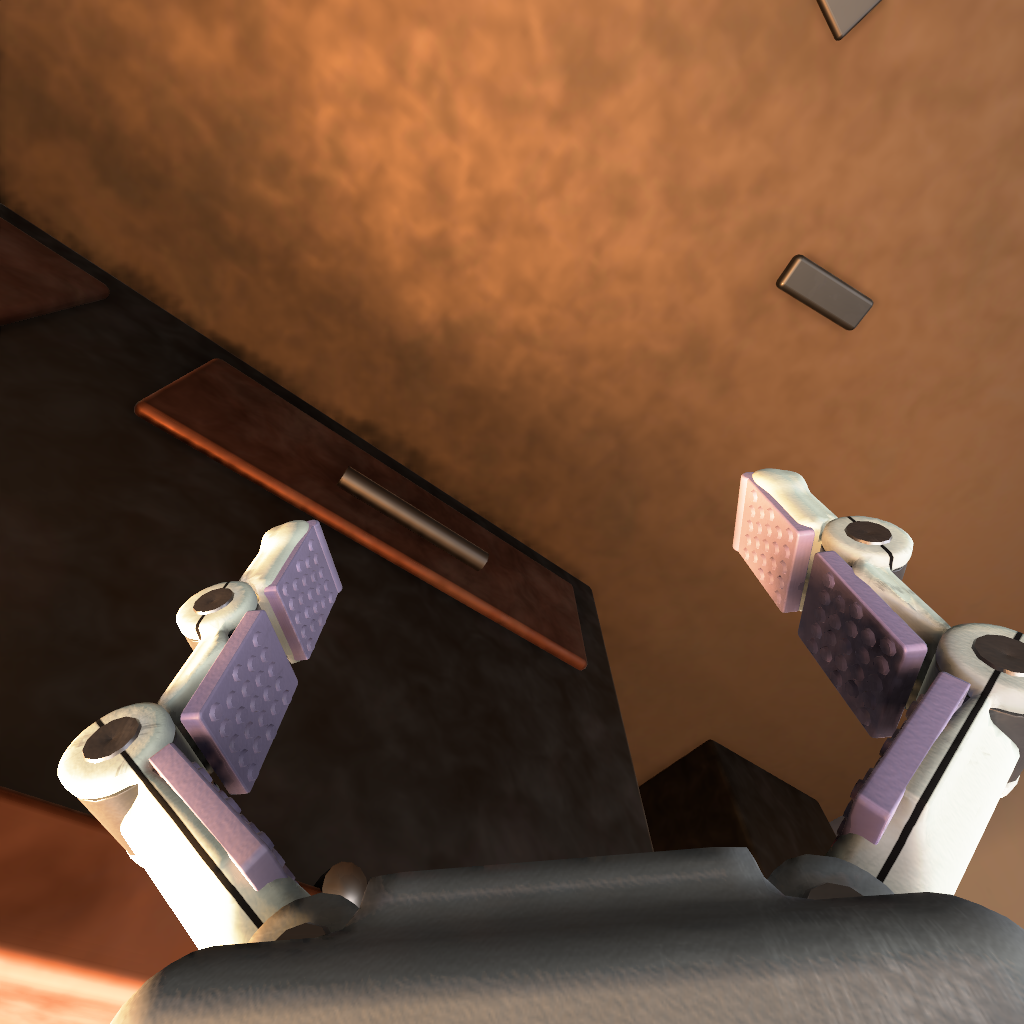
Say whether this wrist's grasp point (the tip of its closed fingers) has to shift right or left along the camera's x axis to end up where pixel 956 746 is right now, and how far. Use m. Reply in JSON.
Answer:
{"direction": "right", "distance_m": 0.051}

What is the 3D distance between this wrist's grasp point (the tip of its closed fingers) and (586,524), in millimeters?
1071

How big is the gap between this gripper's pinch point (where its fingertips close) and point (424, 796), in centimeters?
51.9

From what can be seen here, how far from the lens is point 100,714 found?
1.385 feet

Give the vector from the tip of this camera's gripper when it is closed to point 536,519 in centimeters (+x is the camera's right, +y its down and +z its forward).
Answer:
(5.0, 1.2, 104.9)

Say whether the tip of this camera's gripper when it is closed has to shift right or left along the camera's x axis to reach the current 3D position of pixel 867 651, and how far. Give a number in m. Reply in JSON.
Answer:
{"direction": "right", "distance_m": 0.055}

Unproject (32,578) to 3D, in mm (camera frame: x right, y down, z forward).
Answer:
(-416, 58, 461)

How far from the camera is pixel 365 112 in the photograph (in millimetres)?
809

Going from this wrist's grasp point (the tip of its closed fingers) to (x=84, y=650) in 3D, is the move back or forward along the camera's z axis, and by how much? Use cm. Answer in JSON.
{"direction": "forward", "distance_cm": 30.7}

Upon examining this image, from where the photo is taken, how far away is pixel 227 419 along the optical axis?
75.7 centimetres

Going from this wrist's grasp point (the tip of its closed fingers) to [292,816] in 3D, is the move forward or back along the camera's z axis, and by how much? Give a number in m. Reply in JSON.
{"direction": "forward", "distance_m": 0.320}

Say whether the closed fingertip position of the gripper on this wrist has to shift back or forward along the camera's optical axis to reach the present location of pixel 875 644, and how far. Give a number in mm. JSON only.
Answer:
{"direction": "back", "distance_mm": 53}

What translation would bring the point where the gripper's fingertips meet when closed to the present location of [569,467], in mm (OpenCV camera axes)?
(117, -99, 985)

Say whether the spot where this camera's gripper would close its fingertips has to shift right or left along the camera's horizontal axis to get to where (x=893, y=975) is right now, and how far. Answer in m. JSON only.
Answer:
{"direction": "right", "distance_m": 0.022}

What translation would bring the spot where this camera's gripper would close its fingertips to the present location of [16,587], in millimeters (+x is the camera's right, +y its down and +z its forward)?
(-423, 59, 308)

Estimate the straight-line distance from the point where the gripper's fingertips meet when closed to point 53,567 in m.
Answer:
0.540

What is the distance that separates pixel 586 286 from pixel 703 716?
1.240m

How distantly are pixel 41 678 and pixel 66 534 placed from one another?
15.5cm

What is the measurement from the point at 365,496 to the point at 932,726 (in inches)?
30.35

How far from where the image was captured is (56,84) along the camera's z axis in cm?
78.5
